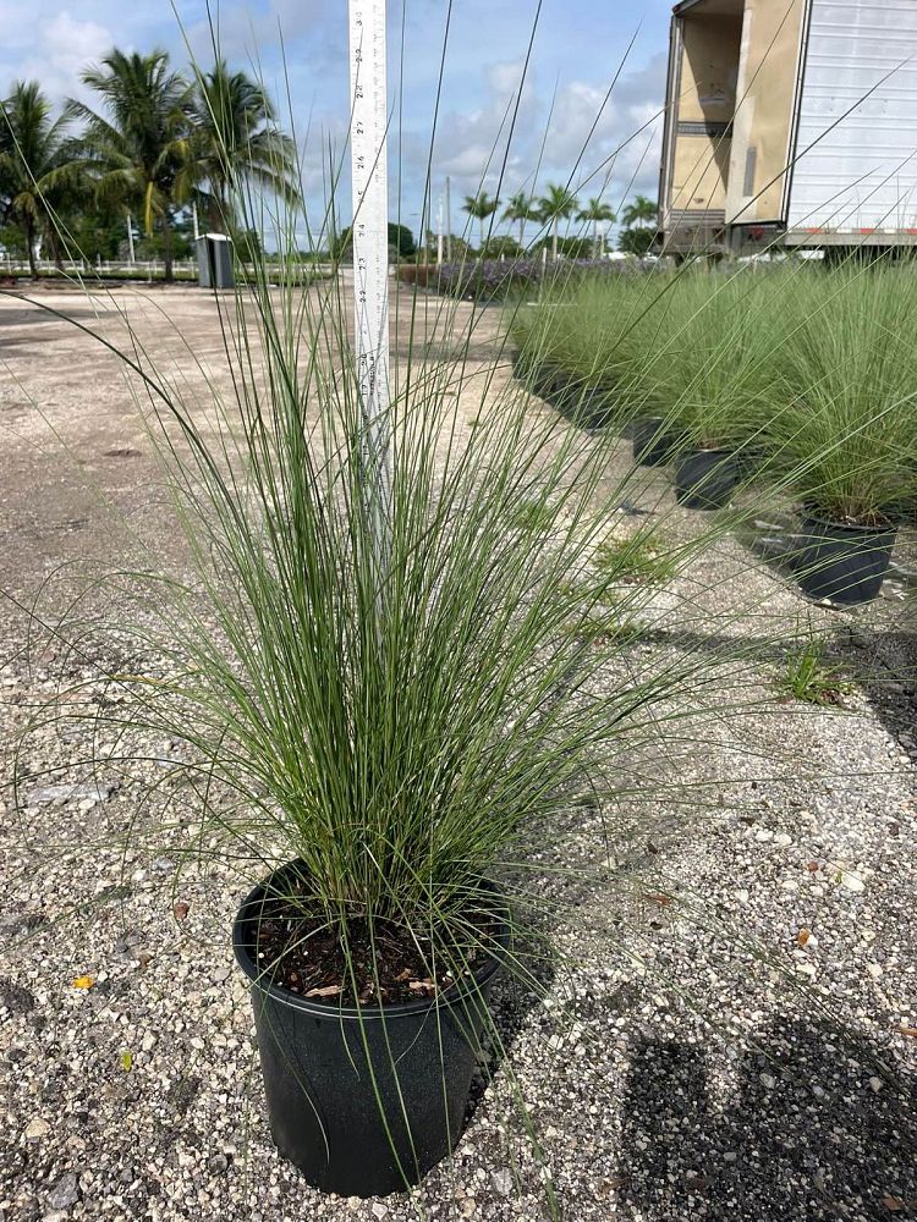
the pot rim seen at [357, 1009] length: 0.27 m.
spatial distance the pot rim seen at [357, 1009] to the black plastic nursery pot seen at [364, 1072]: 0.15 m.
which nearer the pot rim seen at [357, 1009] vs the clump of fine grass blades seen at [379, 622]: The pot rim.
